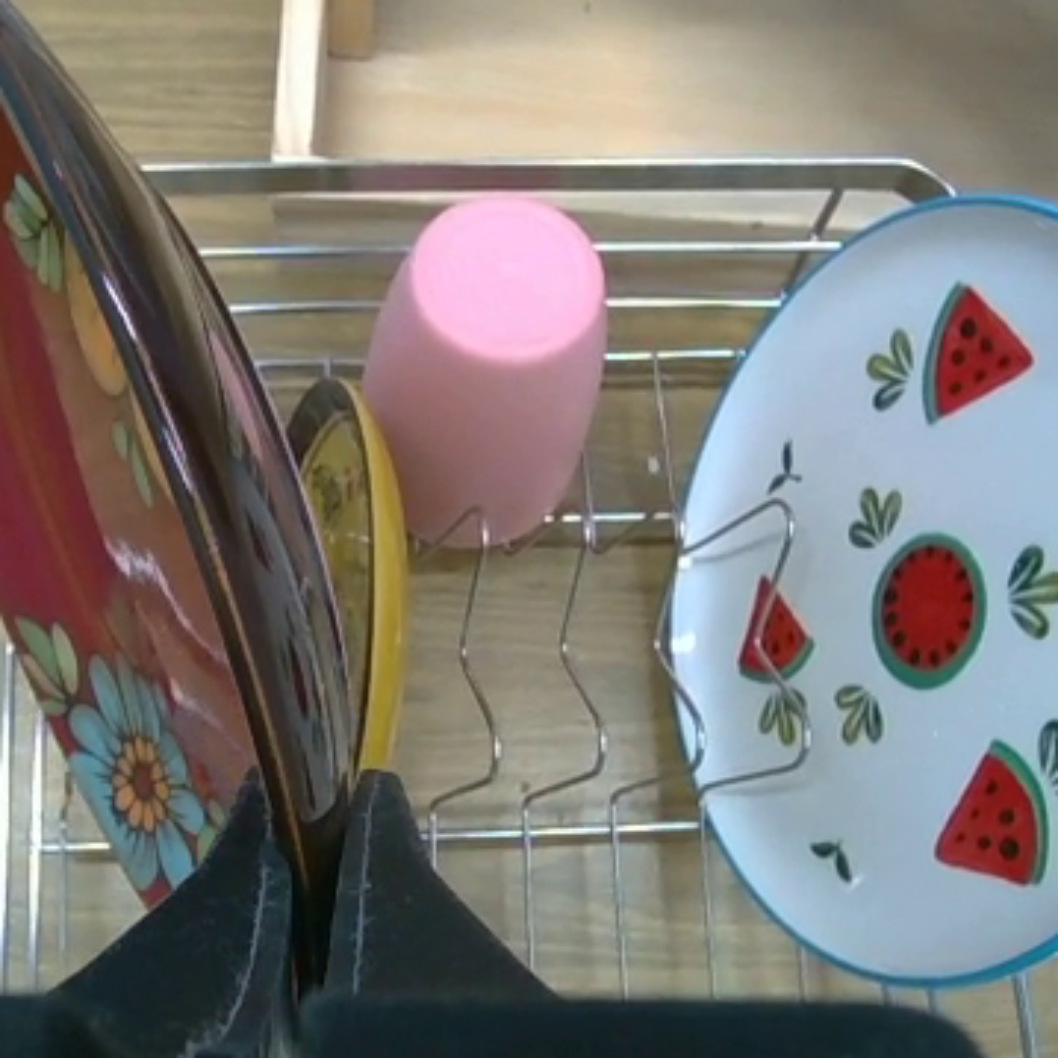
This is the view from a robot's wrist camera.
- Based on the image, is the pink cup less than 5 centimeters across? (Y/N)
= N
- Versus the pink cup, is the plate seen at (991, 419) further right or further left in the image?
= right
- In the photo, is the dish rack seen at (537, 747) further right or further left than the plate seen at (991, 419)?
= left
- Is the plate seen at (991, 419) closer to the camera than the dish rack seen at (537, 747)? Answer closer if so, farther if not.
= closer
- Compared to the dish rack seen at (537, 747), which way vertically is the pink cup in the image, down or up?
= up
